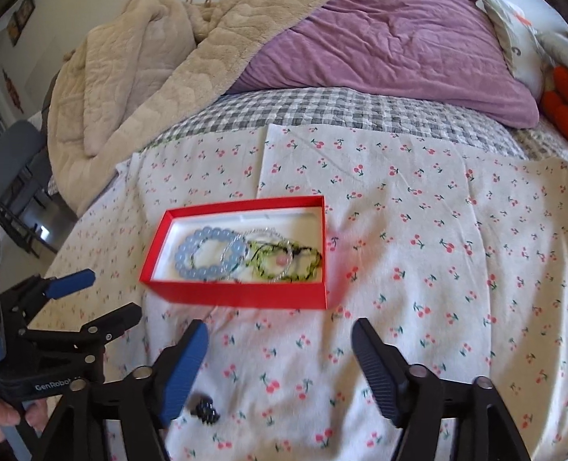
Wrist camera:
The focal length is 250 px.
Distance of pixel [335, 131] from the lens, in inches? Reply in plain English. In this image, the depth of pixel [335, 131] is roughly 13.0 in.
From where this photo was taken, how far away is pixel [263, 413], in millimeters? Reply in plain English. Measured from the camera, pixel [263, 413] is 161 mm away.
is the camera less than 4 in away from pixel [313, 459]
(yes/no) No.
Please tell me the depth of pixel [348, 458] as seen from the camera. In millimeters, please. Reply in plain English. In camera coordinates, pixel [348, 458] has a depth of 123 mm.
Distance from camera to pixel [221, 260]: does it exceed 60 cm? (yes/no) No.
